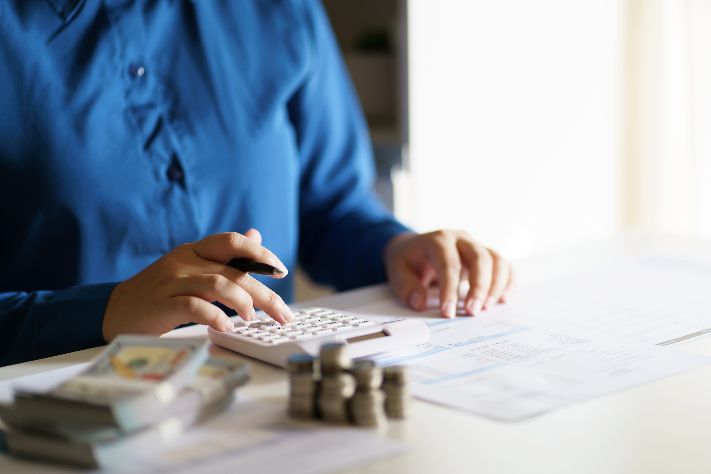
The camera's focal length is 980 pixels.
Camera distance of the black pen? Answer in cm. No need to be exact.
83 centimetres.

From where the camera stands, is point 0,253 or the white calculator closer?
The white calculator.

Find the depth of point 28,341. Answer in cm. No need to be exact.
87 centimetres.

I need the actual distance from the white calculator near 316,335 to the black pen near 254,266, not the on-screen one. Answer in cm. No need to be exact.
9 centimetres.

